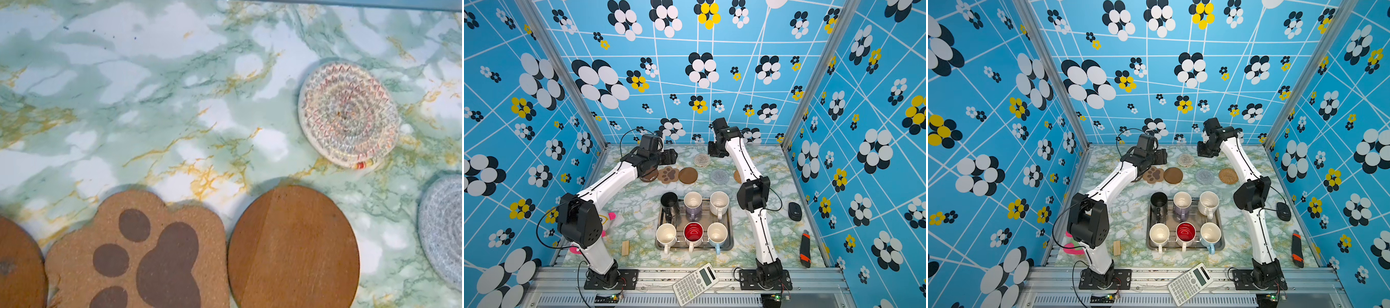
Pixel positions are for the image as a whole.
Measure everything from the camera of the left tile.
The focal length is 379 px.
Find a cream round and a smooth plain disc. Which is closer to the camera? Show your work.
Cream round: at (349, 117), depth: about 37.0 cm
Smooth plain disc: at (294, 263), depth: about 30.1 cm
Compare the depths: 30.1 < 37.0
Closer to the camera: smooth plain disc
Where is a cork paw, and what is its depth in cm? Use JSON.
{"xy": [141, 276], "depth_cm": 27.0}
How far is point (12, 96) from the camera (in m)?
0.290
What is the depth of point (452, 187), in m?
0.376
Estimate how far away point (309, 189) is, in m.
0.326
